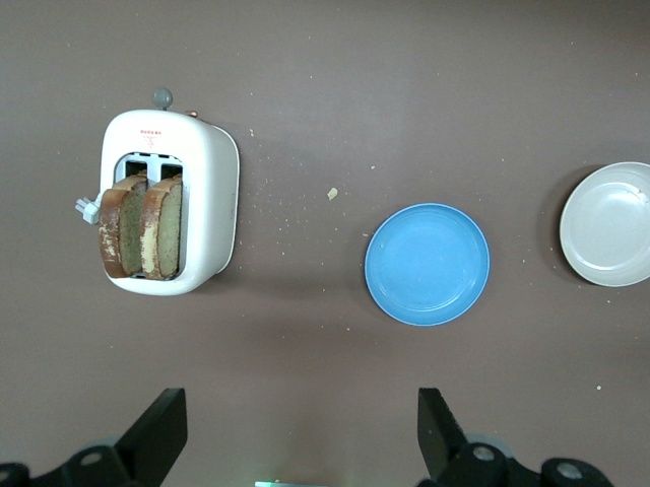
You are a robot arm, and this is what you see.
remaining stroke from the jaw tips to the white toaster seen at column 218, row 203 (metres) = 0.351
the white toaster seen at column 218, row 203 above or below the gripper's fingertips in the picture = above
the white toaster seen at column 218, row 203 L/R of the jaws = left
